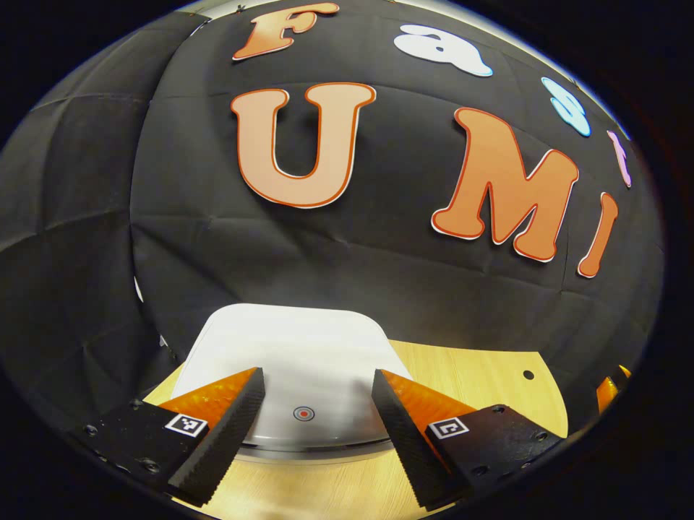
* **the wooden bench located at (477, 375)/point (288, 108) farther from lens:** the wooden bench located at (477, 375)
* **point (323, 163)/point (147, 326) farther from lens:** point (147, 326)
* **point (240, 185)/point (451, 135) farther from lens:** point (240, 185)
* **point (499, 210)/point (246, 287) farther from lens:** point (246, 287)
* **3D distance between point (240, 185) and the wooden bench located at (477, 375):** 906 mm
